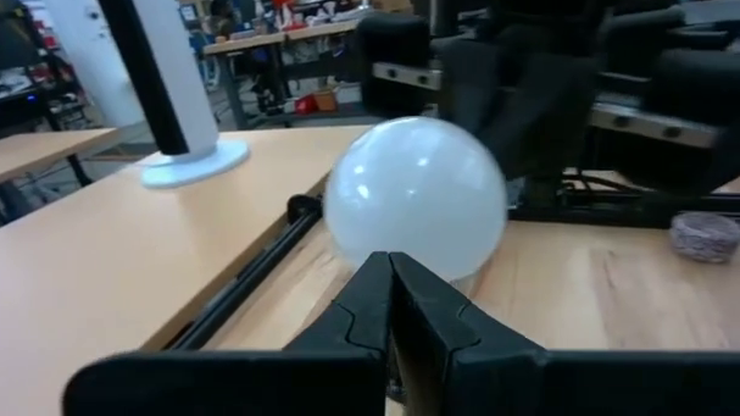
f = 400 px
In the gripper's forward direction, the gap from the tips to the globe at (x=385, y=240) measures 2.2 cm.
